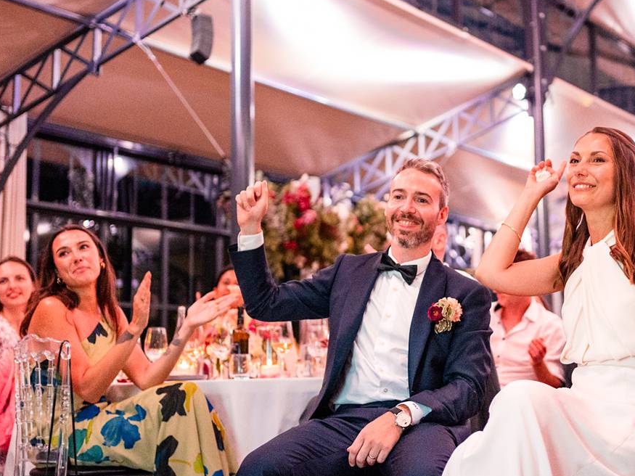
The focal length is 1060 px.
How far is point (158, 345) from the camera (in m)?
4.402
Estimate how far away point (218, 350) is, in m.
4.543
